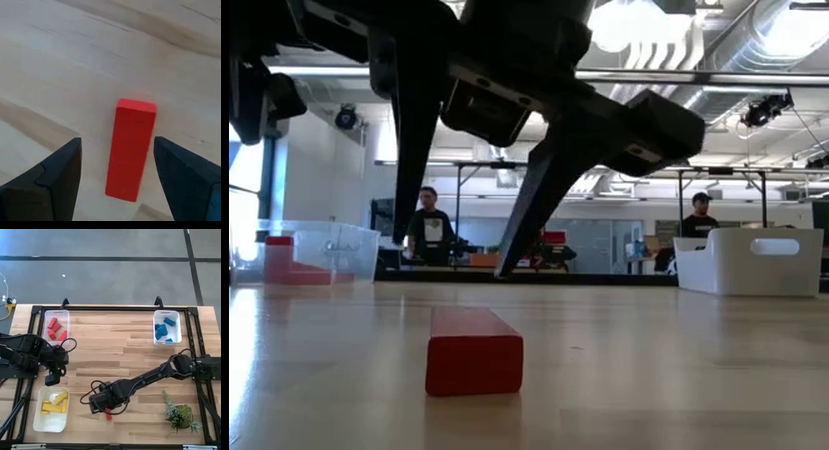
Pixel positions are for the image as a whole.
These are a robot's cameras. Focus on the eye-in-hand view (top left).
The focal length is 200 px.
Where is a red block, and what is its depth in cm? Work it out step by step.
Location: (131, 148)
Edges: (111, 146), (147, 153)
Apparent span = √((147 - 111)² + (153 - 146)²) = 37 px
Real span ≈ 2.4 cm
Depth = focal length × real span / apparent span = 200 × 2.4 / 37 = 13.0 cm
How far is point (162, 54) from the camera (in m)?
0.117
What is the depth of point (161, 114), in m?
0.131
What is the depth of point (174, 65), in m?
0.118
